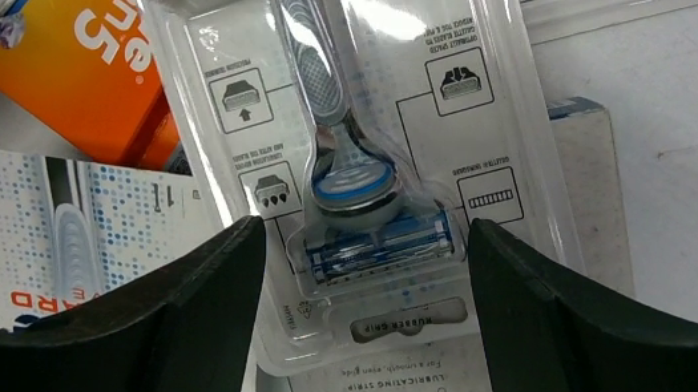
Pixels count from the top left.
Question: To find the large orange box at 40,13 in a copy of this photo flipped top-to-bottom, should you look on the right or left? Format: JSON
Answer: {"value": "left"}

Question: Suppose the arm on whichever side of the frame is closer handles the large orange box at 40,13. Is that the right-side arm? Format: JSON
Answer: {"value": "no"}

